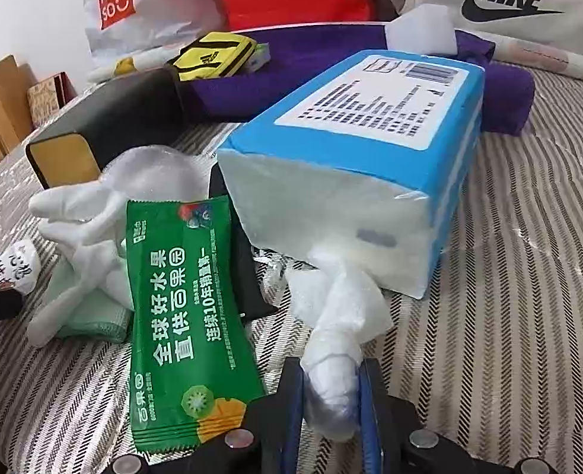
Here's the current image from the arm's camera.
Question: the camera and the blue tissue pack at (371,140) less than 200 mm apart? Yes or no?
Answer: Yes.

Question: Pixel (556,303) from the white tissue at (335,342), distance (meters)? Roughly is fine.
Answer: 0.11 m.

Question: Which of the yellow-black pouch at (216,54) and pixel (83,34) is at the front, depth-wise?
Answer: The yellow-black pouch at (216,54).

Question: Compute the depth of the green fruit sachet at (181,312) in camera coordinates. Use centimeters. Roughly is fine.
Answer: 14 cm.

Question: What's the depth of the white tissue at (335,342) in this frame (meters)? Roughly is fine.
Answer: 0.11 m.

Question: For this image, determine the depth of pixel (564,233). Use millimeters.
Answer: 159 mm.

